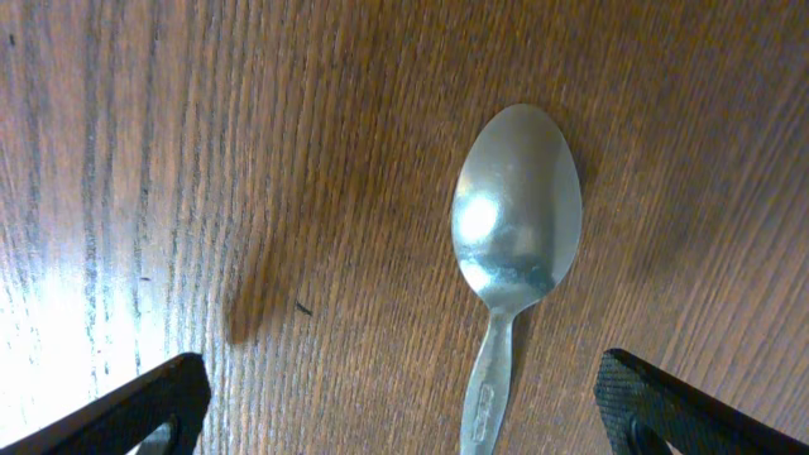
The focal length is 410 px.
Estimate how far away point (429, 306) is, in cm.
11.0
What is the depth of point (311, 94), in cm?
8.9
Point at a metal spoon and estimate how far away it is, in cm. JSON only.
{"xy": [518, 195], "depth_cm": 9.3}
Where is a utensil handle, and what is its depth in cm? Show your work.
Position in the image: (487, 389)
Edge pixels: (469, 382), (508, 388)
Size in pixels = √((508 - 469)² + (388 - 382)²) = 39 px
Real size ≈ 1.1 cm
Depth = focal length · real size / size in pixels = 410 · 1.1 / 39 = 11.6 cm
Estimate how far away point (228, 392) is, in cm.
11.2
